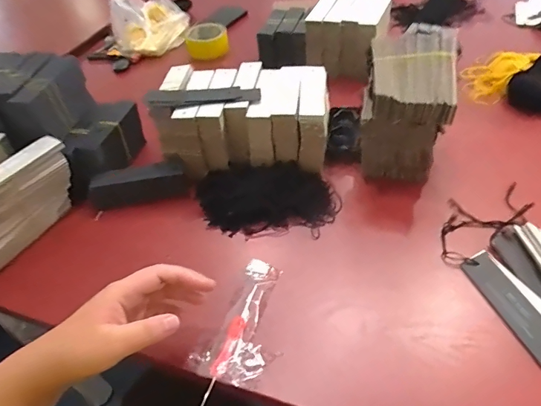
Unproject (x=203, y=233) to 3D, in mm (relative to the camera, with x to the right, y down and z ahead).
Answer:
(-87, 40, 540)

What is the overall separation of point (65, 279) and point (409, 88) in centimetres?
49.0

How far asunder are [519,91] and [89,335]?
724mm

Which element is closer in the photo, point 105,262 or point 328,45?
point 105,262

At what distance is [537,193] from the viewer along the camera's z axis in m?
0.55

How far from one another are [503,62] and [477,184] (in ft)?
1.18

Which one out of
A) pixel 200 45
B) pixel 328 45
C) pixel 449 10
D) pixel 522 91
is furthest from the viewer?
pixel 449 10

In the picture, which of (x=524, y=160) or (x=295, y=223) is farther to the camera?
(x=524, y=160)

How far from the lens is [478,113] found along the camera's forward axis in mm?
646

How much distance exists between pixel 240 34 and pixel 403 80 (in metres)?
0.70

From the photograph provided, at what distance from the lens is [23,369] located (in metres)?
0.34

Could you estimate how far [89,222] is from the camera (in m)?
0.56

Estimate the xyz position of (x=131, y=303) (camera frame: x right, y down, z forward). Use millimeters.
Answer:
(-118, 85, 351)

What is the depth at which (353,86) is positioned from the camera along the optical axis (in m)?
0.82

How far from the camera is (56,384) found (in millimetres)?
336

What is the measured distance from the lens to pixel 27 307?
513 millimetres

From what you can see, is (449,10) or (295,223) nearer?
(295,223)

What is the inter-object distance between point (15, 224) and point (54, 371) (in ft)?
0.86

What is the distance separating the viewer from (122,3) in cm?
89.4

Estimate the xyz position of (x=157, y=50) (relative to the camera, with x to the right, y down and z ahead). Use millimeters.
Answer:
(-253, -340, 921)

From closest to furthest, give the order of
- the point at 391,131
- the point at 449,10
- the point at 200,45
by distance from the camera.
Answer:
1. the point at 391,131
2. the point at 200,45
3. the point at 449,10

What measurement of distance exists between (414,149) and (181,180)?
0.33 metres

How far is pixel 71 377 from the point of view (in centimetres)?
33.4
